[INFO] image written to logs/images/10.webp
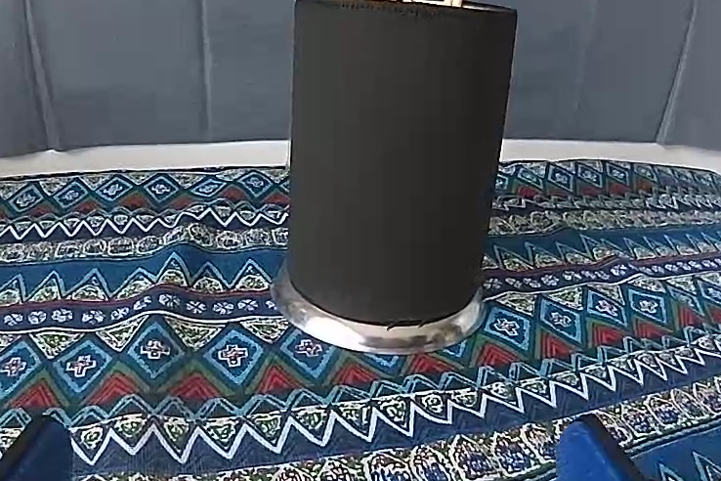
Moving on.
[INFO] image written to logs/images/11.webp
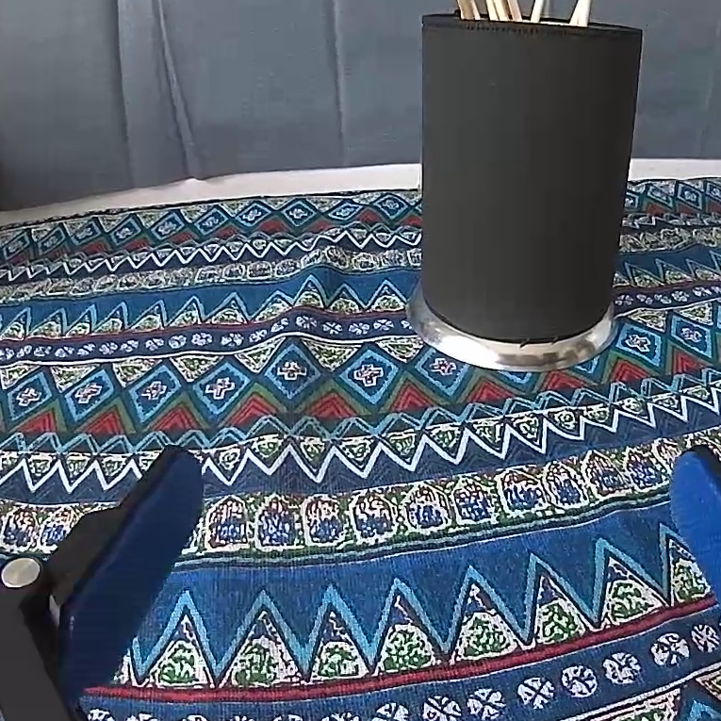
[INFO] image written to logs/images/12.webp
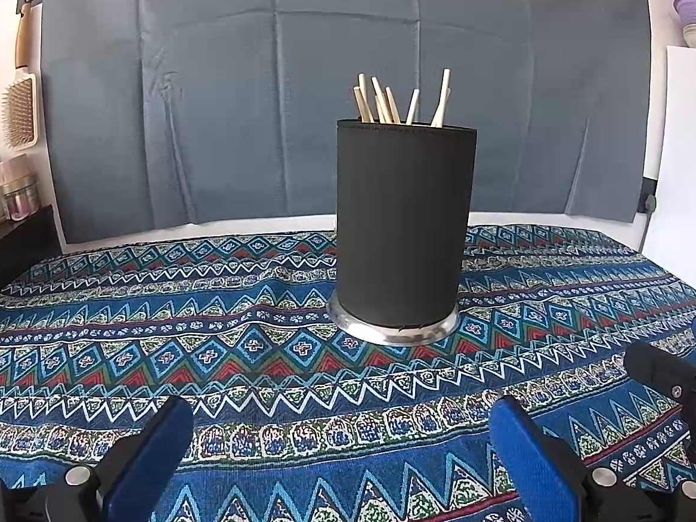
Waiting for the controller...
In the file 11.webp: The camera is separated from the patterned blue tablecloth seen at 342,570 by 7.1 inches.
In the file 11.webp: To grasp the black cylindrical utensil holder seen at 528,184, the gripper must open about 3.8 inches.
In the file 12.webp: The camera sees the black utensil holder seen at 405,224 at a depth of 9.6 inches.
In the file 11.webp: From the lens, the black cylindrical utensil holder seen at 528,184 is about 9.7 inches away.
